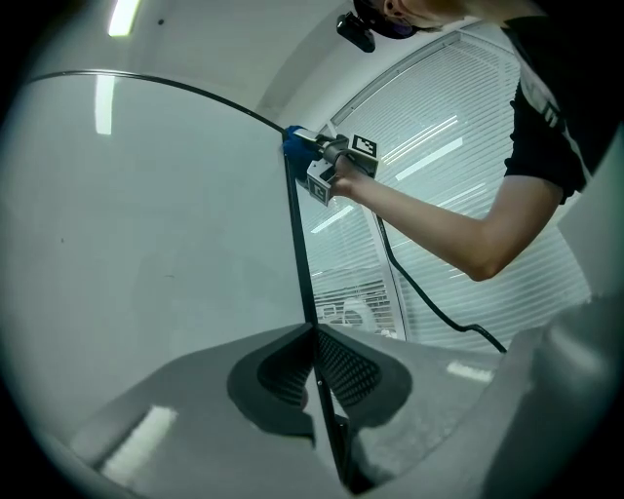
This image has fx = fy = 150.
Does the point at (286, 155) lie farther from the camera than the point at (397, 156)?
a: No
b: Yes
a
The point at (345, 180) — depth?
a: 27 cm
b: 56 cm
a
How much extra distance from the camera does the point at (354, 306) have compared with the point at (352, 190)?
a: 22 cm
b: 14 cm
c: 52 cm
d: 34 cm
d
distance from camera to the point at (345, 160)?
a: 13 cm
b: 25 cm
b
